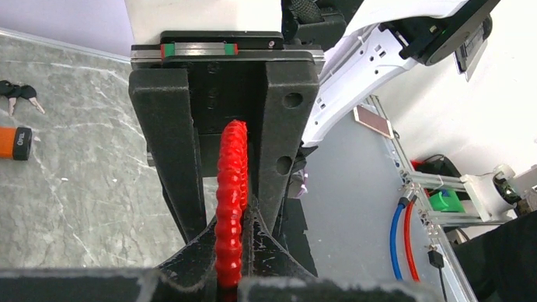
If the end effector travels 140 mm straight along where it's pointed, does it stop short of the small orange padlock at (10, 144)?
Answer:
Yes.
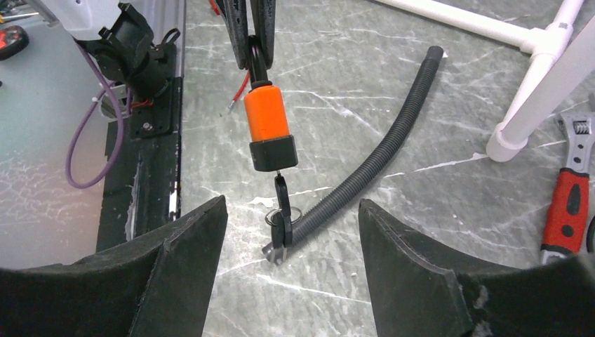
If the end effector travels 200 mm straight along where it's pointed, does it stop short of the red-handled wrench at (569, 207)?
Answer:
No.
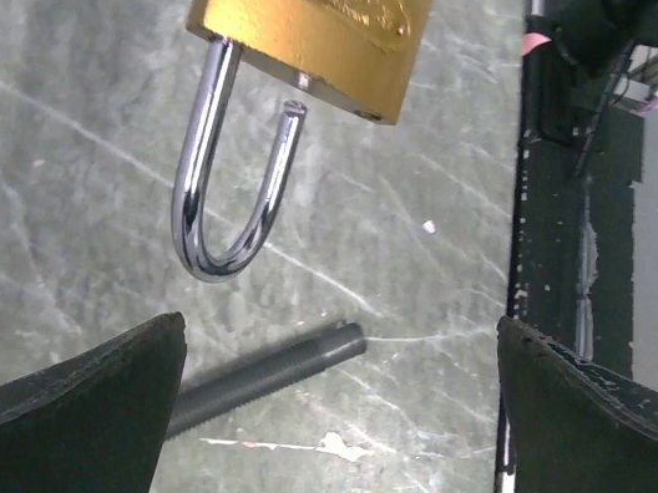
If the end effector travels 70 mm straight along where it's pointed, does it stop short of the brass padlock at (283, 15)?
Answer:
No.
